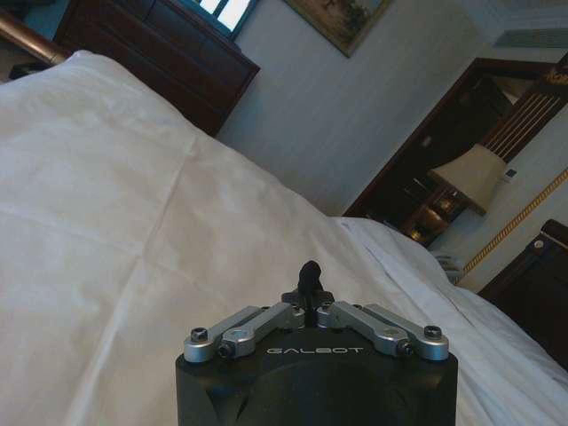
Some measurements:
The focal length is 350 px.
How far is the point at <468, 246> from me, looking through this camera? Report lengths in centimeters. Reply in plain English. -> The point at <468, 246> has a depth from the camera of 222.6 centimeters.
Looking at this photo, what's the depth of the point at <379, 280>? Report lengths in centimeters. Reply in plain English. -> The point at <379, 280> appears at a camera distance of 104.1 centimeters.
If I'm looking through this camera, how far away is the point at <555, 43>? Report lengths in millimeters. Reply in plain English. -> The distance from the camera to the point at <555, 43> is 2474 millimeters.
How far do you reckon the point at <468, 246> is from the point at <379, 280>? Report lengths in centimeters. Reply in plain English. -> Measured in 3D, the distance from the point at <468, 246> to the point at <379, 280> is 147.9 centimeters.
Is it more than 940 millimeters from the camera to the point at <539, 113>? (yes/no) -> Yes
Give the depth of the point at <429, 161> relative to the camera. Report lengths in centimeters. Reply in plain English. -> The point at <429, 161> lies at roughly 327.9 centimeters from the camera.
